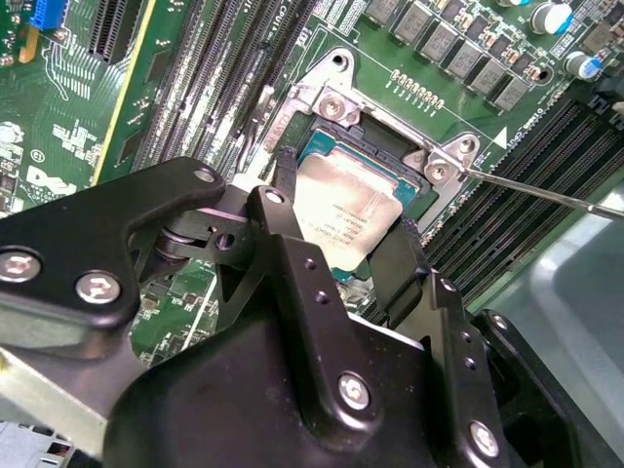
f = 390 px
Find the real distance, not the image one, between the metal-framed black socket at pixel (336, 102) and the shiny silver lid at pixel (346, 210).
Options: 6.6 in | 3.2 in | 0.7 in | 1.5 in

1.5 in

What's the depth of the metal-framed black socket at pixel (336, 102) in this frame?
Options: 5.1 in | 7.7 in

5.1 in

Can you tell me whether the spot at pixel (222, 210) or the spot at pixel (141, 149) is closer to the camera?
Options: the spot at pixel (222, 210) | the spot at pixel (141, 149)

the spot at pixel (222, 210)

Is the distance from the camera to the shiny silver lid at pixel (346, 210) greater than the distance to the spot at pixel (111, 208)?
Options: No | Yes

Yes

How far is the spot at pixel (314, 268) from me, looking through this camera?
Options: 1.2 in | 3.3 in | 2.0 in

3.3 in

